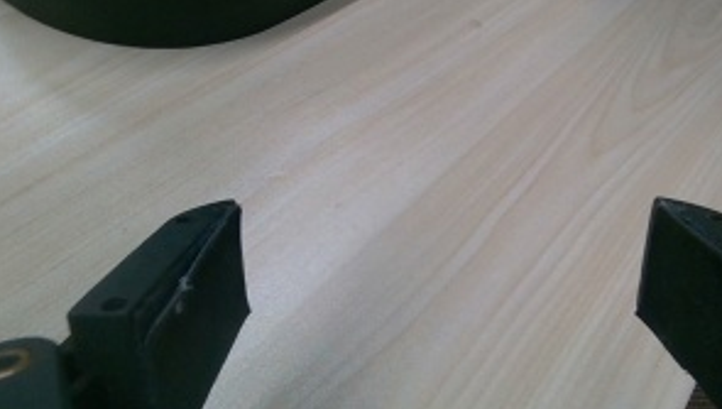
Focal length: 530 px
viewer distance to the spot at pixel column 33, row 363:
0.07 m.
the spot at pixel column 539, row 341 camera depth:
0.17 m.
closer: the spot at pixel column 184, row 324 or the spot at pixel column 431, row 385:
The spot at pixel column 184, row 324.
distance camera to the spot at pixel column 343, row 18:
0.23 m.
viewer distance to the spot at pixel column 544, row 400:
0.16 m.
